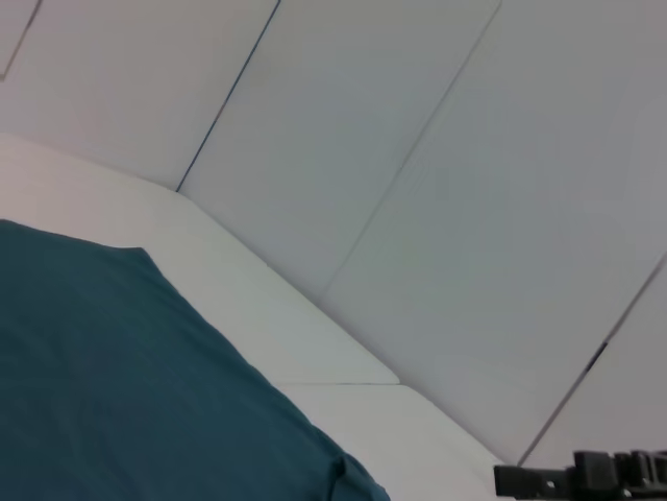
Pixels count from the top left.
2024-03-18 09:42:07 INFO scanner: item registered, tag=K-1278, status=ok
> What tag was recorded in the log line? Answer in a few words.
K-1278
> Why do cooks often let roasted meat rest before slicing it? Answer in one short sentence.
Resting helps the meat keep more of its juices when it is cut.
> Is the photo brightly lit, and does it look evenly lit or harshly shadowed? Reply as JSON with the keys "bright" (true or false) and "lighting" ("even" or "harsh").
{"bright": true, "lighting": "even"}
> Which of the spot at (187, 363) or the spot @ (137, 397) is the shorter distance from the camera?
Of the spot @ (137, 397) and the spot at (187, 363), the one nearer the lens is the spot @ (137, 397).
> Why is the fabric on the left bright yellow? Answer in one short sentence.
The fabric on the left is dark teal, not bright yellow.
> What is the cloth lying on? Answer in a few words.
a white surface
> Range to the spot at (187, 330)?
The range from the camera to the spot at (187, 330) is 64.3 centimetres.
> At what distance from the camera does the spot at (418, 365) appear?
The distance from the camera to the spot at (418, 365) is 92.8 centimetres.
